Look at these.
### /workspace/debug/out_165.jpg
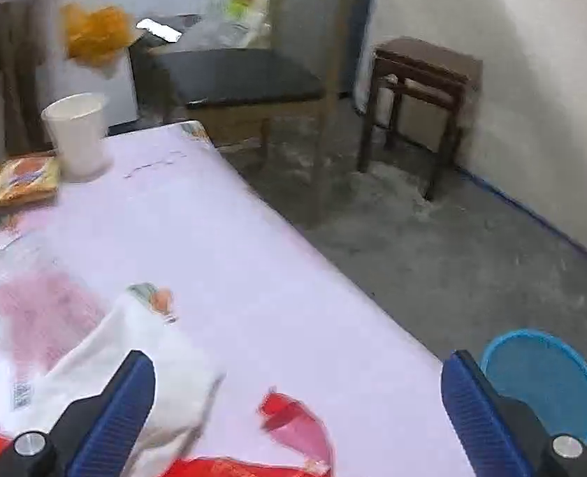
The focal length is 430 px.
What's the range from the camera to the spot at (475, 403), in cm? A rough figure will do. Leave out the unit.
9
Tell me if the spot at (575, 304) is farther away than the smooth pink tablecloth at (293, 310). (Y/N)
Y
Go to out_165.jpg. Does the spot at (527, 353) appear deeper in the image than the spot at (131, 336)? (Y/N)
Y
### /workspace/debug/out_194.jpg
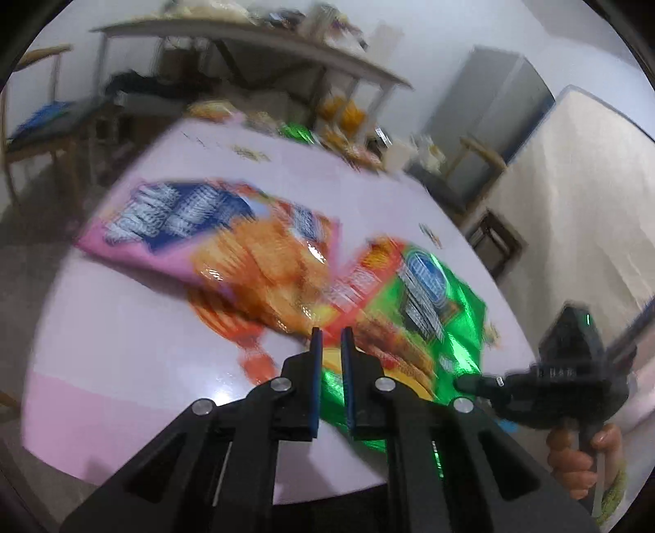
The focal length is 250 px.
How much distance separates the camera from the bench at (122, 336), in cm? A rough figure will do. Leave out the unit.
11
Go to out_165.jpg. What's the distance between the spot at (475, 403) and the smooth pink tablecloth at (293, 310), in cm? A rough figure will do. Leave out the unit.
25
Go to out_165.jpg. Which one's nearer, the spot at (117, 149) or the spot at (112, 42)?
spot at (117, 149)
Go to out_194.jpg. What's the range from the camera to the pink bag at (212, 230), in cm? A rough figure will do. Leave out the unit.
16
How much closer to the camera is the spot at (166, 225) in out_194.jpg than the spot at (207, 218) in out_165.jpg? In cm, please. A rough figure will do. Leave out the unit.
27
